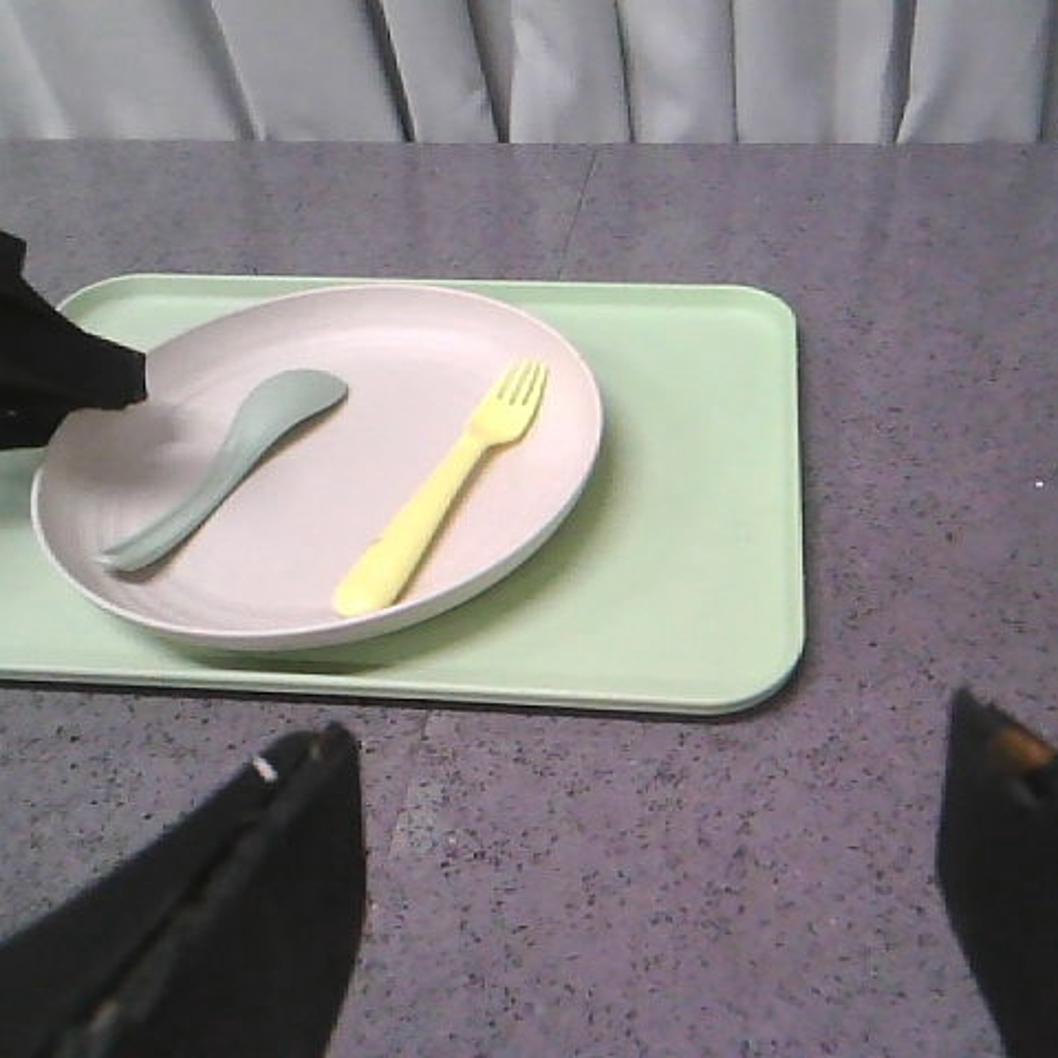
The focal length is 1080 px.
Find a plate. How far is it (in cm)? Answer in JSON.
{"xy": [417, 351], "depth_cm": 52.4}
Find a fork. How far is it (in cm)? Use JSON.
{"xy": [505, 413], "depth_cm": 49.0}
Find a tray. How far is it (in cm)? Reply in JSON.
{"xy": [657, 605], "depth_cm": 40.5}
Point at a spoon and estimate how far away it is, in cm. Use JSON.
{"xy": [300, 395], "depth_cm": 48.6}
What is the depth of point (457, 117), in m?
0.725
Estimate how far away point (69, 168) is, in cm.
72.6
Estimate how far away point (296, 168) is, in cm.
71.3
